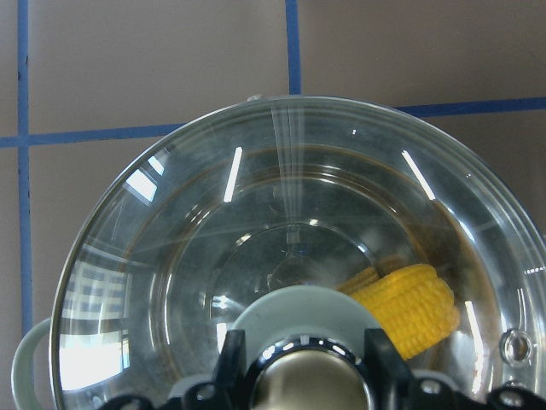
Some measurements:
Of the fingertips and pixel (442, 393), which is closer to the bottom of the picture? Pixel (442, 393).
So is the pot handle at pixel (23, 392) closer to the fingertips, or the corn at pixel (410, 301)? The corn.
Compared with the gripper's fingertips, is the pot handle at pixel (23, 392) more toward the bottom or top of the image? Bottom.
